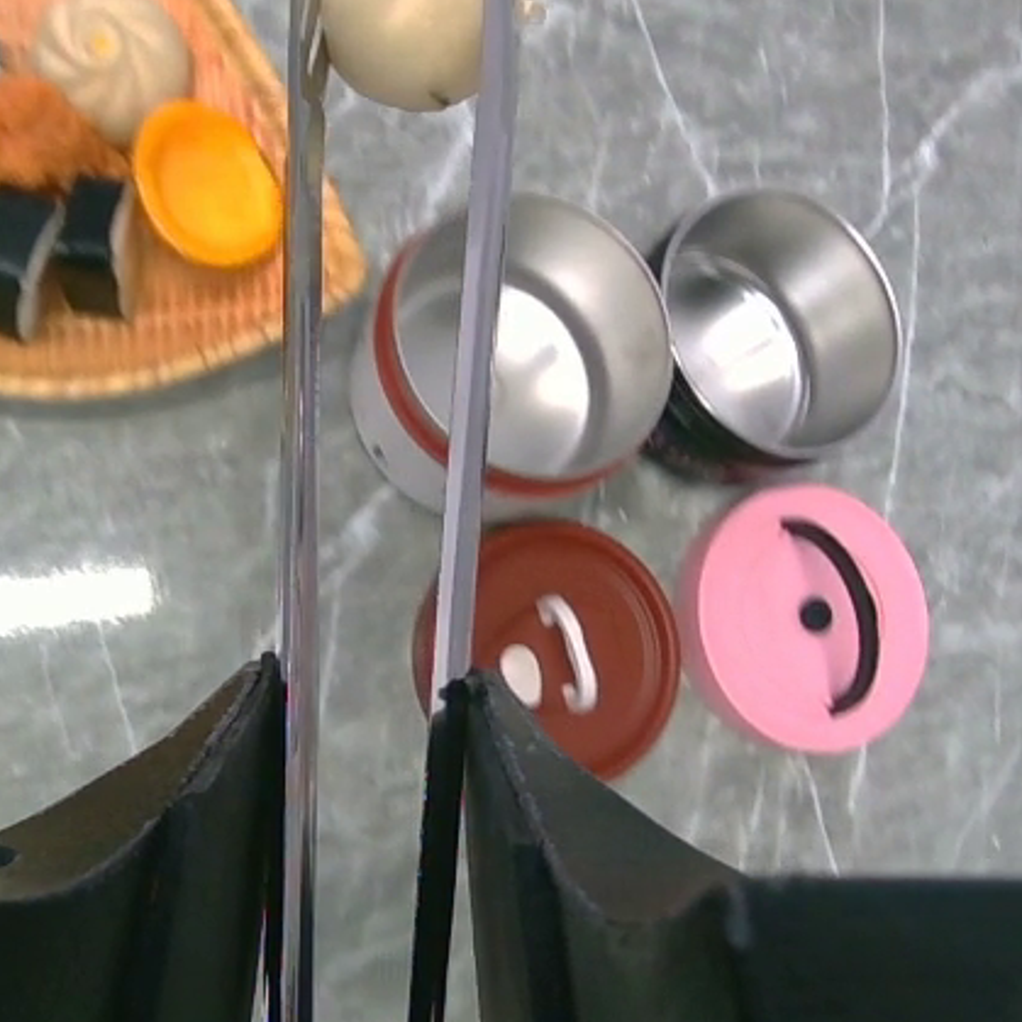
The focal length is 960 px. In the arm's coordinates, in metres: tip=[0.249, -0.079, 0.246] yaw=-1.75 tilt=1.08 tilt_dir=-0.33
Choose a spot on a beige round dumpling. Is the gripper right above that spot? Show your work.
Beige round dumpling: pixel (398, 30)
Where the gripper would land: (233, 717)
Gap right in the image ≈ -0.003 m
Gap up in the image ≈ 0.101 m
Image right, in the arm's axes = (cos(yaw), sin(yaw)) = (cos(-1.75), sin(-1.75)) = (-0.178, -0.984)
Image up, in the arm's axes = (-sin(yaw), cos(yaw)) = (0.984, -0.178)
Move = gap right · image right + gap up · image up = -0.003 · (-0.178, -0.984) + 0.101 · (0.984, -0.178) = (0.100, -0.015) m
New position = tip + move = (0.249, -0.079) + (0.100, -0.015) = (0.349, -0.094) m
Length of the move = √(0.100² + (-0.015)²) = 0.101 m
Lined up (within 0.02 m)? 0.101 ≥ 0.02, so no
